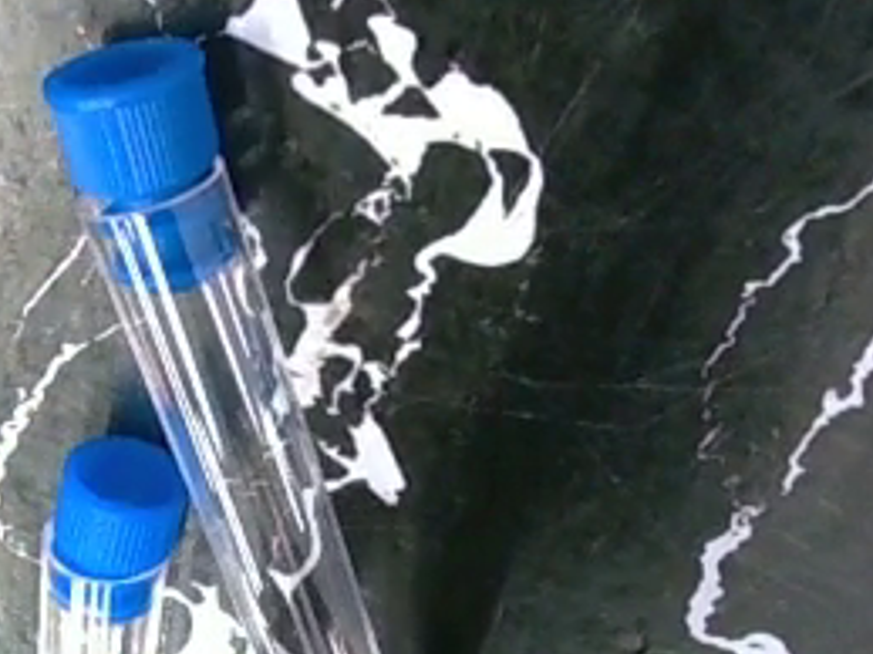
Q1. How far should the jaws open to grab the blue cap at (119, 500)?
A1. Roughly 1.2 centimeters.

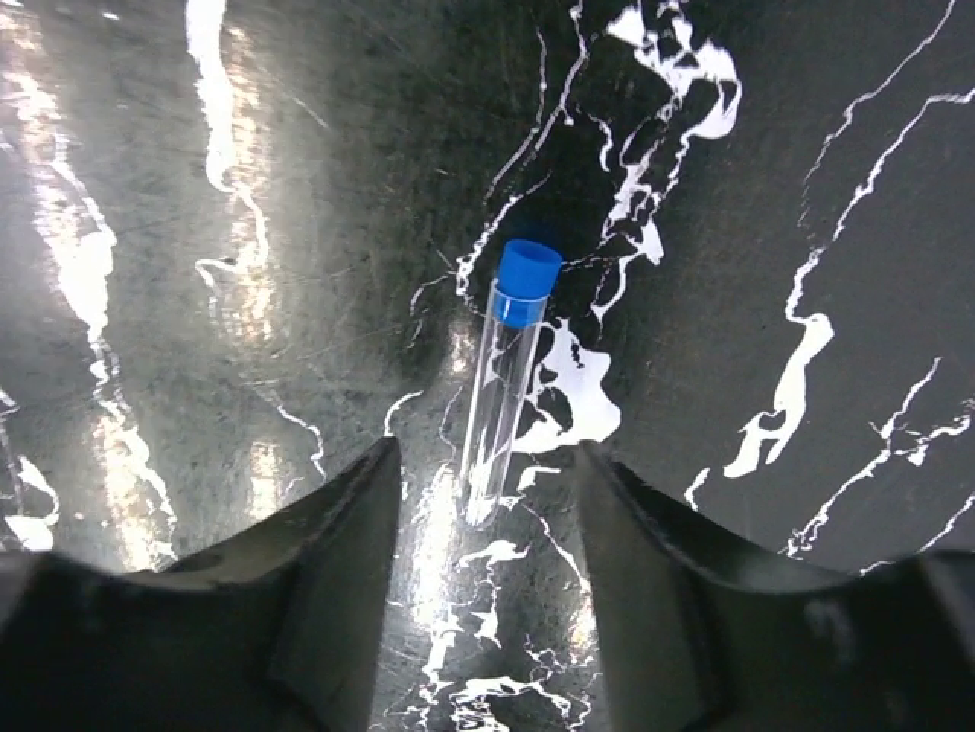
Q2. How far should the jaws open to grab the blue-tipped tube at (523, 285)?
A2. Roughly 1.3 centimeters.

